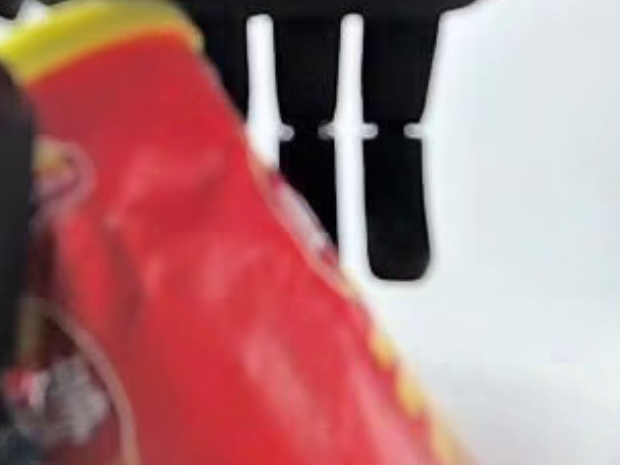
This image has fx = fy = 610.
Input: what depth is the spot at <272, 198> at
Output: ~0.074 meters
Input: The spot at <253, 200> or the spot at <594, 362>: which one is nearer the camera?
Output: the spot at <253, 200>
Input: What is the distance between the camera and the spot at <76, 315>?
Output: ~0.069 meters
Input: Does the spot at <225, 133> lie beyond 0.04 meters of the camera?
Output: yes
Input: Camera-to-spot at <17, 447> range?
Output: ~0.085 meters
Input: Find the distance between the spot at <339, 351> and the camera.
Output: ~0.078 meters
Input: Could you tell me how far apart the spot at <17, 447> and the spot at <594, 362> really are?
Output: ~0.712 meters
